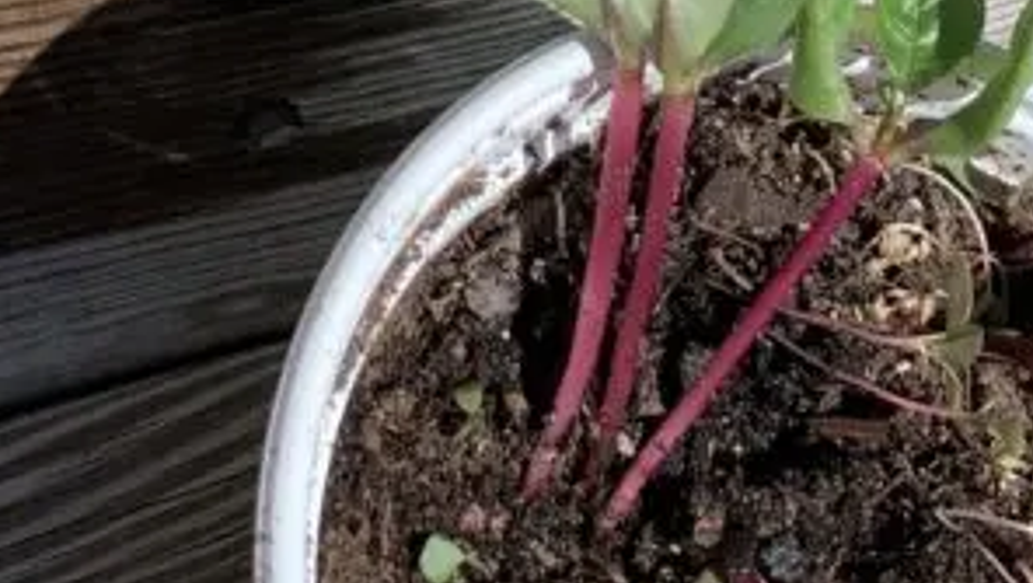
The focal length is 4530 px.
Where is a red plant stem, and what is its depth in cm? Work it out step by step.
Pixel: (595, 277)
Endpoints: (546, 493), (640, 68)
Apparent span = √((640 - 546)² + (493 - 68)²) = 435 px
Physical span ≈ 4.3 cm
Depth = focal length · physical span / apparent span = 4530 · 4.3 / 435 = 44.8 cm
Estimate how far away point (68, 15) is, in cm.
54.4
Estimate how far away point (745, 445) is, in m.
0.453
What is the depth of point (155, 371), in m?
0.525
